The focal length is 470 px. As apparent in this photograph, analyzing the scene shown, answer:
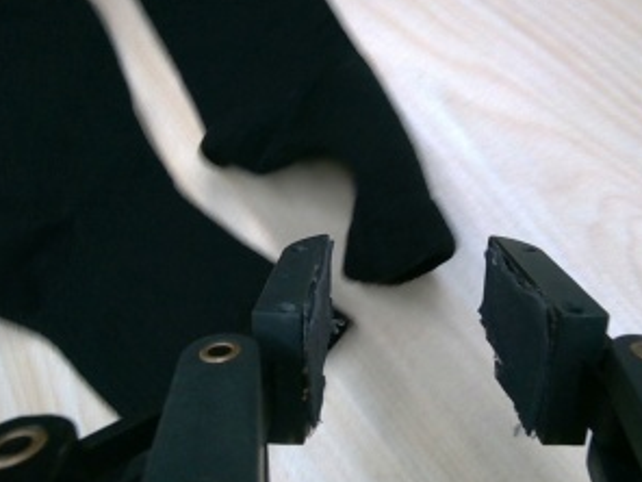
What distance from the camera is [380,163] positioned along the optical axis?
0.18 meters

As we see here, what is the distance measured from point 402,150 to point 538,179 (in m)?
0.05

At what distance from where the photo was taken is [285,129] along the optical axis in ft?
0.65

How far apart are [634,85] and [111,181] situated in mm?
220

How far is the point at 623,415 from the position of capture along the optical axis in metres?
0.06

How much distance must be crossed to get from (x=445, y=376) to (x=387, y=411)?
2.3cm

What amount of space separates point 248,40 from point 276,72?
0.083 feet

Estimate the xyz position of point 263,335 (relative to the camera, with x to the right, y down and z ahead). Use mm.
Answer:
(-9, 15, 74)

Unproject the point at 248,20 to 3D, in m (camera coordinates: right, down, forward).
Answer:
(-0.034, -0.105, 0.229)

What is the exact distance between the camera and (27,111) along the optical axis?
0.23 m

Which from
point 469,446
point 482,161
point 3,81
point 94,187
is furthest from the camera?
point 3,81

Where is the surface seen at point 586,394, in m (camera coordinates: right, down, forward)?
(0.042, 0.024, 0.070)

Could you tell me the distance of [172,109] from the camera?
21.7 cm

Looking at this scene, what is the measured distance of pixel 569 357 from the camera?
0.07 metres

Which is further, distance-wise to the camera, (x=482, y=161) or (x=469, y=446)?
(x=482, y=161)

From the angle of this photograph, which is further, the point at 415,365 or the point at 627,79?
the point at 627,79

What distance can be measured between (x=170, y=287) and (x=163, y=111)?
84mm

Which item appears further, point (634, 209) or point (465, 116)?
point (465, 116)

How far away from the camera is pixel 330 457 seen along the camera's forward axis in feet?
0.50

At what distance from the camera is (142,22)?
0.789 feet

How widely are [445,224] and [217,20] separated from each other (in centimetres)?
15.1

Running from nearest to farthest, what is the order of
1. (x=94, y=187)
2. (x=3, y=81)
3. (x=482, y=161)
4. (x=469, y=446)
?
(x=469, y=446) → (x=482, y=161) → (x=94, y=187) → (x=3, y=81)

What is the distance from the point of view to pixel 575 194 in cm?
17.0
